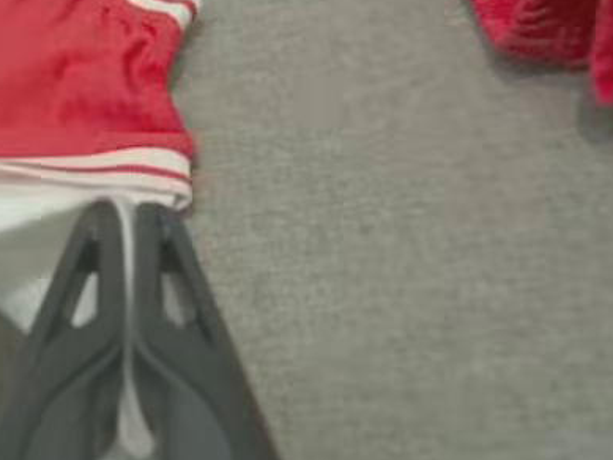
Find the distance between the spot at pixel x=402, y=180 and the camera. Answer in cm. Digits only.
19.2

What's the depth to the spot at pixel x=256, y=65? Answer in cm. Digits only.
22.7

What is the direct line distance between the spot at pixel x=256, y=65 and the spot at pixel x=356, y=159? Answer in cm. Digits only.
5.0

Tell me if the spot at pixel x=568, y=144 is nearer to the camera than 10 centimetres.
no

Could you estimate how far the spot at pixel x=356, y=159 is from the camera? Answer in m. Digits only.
0.197

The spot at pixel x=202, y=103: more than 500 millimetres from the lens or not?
no

